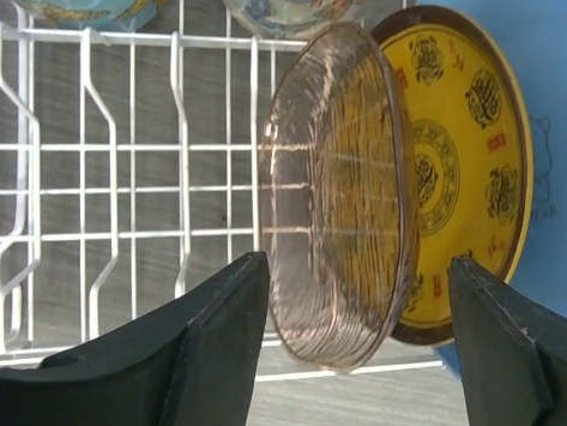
Give me the range from the camera to the point at (172,155).
(1) 56.7 centimeters (2) 193.7 centimeters (3) 104.8 centimeters (4) 30.7 centimeters

4

Give me the range from the camera to the point at (43,166).
(1) 30.5 centimeters (2) 42.9 centimeters (3) 84.9 centimeters (4) 60.3 centimeters

1

Give me the range from the camera to the point at (225,294).
(1) 3.0 centimeters (2) 5.8 centimeters (3) 11.0 centimeters (4) 21.0 centimeters

3

Give me the range from the camera to the point at (186,75).
(1) 15.1 centimeters (2) 30.7 centimeters (3) 7.4 centimeters

2

Give me the range from the camera to the point at (46,307).
(1) 3.1 centimeters (2) 14.5 centimeters (3) 31.2 centimeters (4) 6.7 centimeters

3

Give me the range from the camera to the point at (444,141).
(1) 22.0 centimeters (2) 10.2 centimeters

1

